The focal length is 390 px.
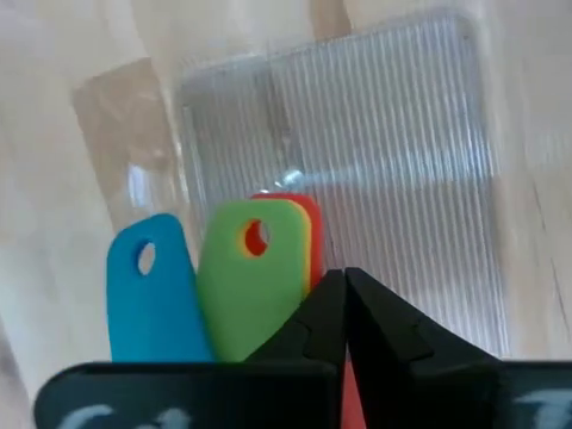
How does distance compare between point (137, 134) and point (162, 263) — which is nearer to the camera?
point (162, 263)

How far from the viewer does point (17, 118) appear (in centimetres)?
19.5

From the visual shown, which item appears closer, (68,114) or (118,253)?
(118,253)

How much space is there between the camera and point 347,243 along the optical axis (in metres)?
0.154

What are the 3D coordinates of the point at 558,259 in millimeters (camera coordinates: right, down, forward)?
(98, 16, 133)

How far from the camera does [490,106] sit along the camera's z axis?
134mm

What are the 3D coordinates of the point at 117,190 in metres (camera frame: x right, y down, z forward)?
(-0.078, -0.011, 0.182)

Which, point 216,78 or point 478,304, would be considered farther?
point 216,78

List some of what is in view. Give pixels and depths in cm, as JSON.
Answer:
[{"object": "light blue handle", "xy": [150, 286], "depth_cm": 10.8}, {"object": "green handle", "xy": [249, 274], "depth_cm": 9.9}]

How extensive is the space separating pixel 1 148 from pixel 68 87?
5.1cm

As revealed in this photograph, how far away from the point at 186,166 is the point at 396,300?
0.390ft

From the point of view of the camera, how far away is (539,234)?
134 mm

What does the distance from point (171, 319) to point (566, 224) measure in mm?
135

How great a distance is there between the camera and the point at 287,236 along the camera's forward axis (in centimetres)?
10.0

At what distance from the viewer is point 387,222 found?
0.148 metres

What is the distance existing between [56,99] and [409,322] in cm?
19.0

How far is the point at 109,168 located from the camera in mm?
183

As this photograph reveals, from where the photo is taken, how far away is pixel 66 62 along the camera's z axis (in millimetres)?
183
